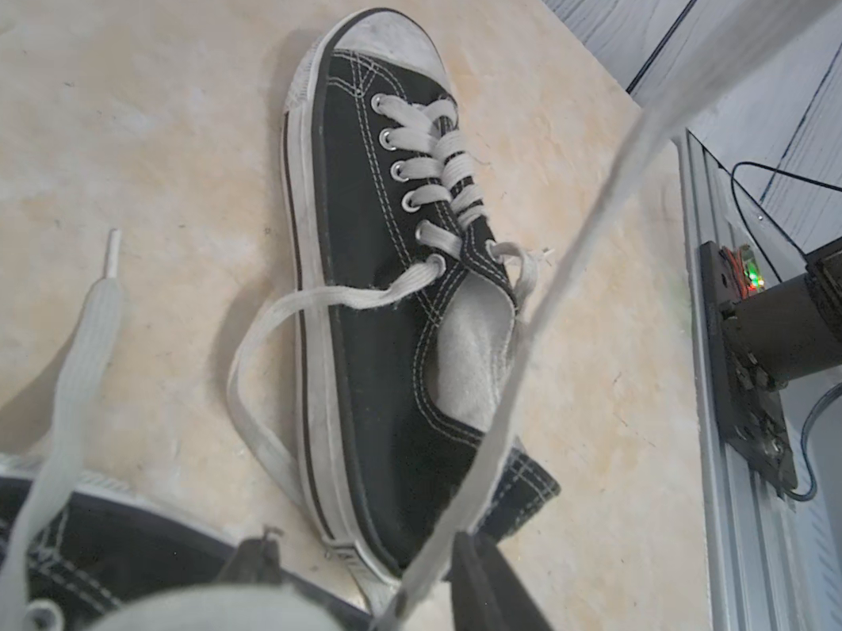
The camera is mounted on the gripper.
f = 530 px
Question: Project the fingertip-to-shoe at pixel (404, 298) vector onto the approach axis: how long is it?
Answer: about 10.8cm

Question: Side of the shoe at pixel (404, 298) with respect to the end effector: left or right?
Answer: right

